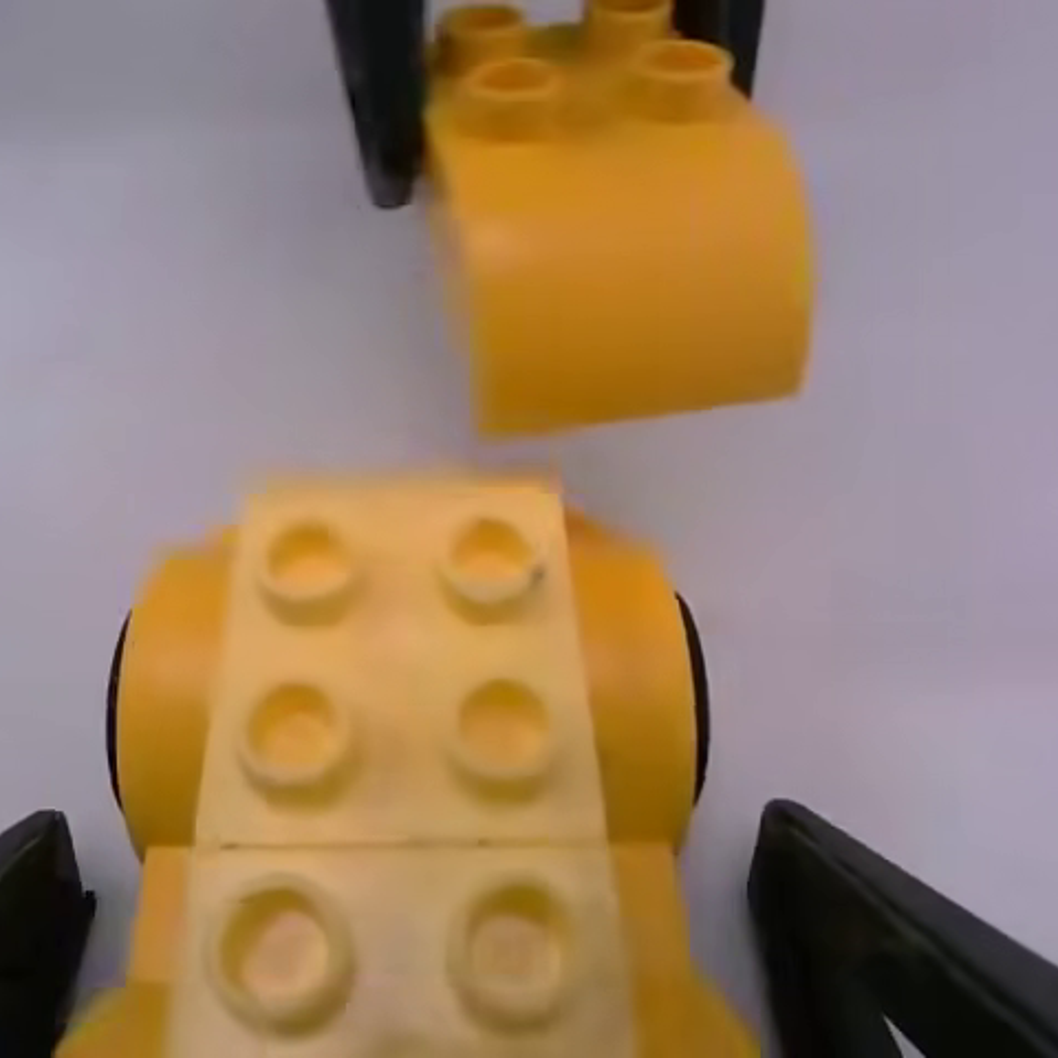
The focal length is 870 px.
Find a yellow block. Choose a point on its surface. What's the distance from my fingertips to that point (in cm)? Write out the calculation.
Where the fingertips would meet: at (416, 856), depth ≈ 9.5 cm
Yellow block: at (400, 704), depth ≈ 7.5 cm
Forward = object depth − fingertip depth = 7.5 − 9.5 = -2.0 cm
Right of the fingertips ≈ -0.2 cm
Down from the fingertips ≈ -2.0 cm
Straight-line distance = √(forward² + right² + down²) = √((-2.0)² + (-0.2)² + (-2.0)²) = 2.8 cm
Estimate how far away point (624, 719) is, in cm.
8.3
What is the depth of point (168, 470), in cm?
14.3
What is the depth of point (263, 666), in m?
0.078
